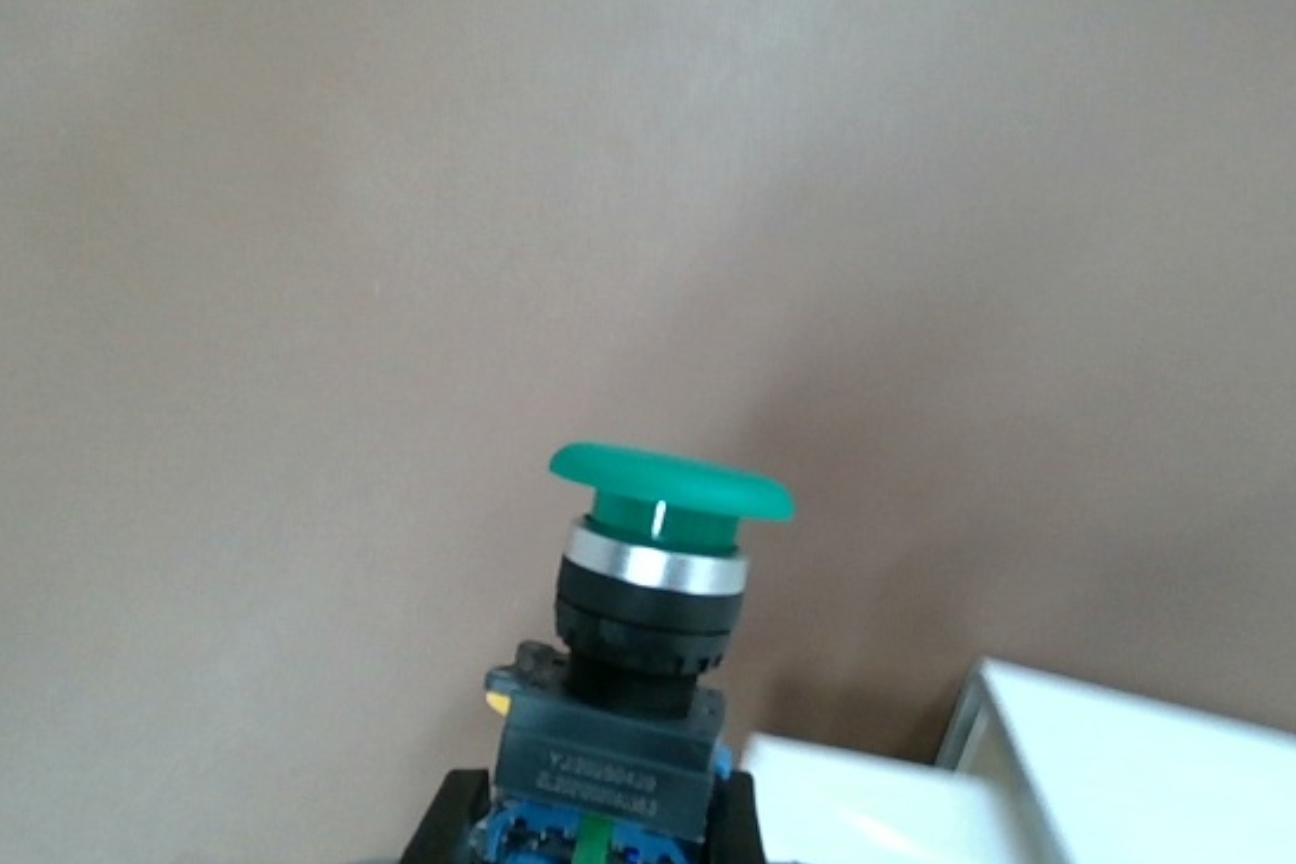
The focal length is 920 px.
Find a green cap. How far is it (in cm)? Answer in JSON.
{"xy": [669, 489], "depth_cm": 13.9}
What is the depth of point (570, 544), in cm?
14.7
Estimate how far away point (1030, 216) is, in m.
0.378
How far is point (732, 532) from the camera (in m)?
0.146
